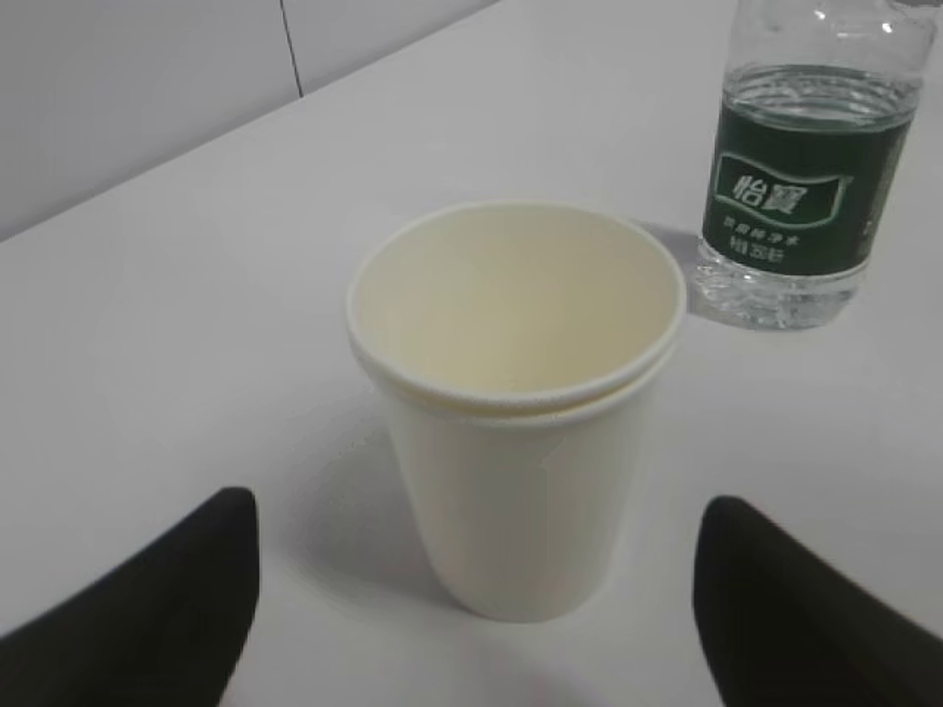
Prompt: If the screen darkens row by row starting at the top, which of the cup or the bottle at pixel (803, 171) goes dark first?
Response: the bottle

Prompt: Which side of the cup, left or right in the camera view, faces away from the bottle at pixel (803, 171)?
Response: left

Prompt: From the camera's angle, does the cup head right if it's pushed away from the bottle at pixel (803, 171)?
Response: no

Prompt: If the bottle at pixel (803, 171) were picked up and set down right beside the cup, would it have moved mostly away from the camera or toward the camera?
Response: toward the camera

